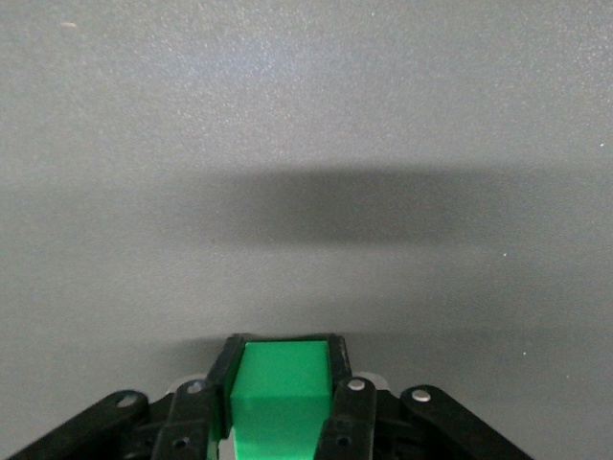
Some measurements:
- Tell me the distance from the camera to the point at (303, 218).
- Approximately 14.3 cm.
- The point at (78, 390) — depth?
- Approximately 16.2 cm.
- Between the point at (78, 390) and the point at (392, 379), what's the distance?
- Approximately 13.8 cm.
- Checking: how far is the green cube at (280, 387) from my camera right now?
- Approximately 12.7 cm.
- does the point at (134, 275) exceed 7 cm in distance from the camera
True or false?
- True.
